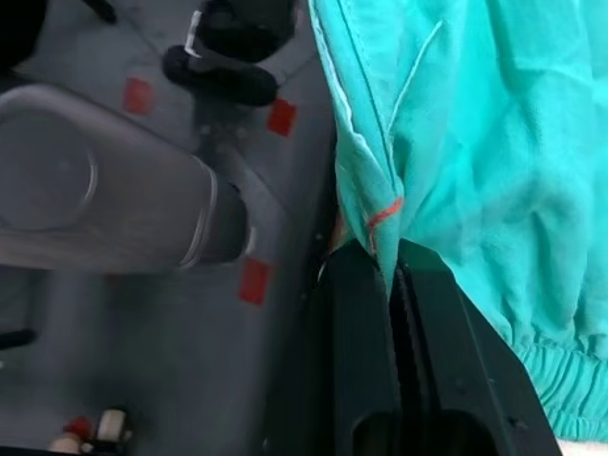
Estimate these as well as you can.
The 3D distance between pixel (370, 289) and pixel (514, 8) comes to seven centimetres.
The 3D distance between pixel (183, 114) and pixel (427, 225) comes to seventy-two centimetres.
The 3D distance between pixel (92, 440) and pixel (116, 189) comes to sixty-four centimetres.
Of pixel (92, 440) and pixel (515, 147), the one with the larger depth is pixel (92, 440).
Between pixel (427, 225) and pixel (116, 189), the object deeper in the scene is pixel (116, 189).
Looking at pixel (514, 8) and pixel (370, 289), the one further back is pixel (514, 8).
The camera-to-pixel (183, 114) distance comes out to seventy-nine centimetres.
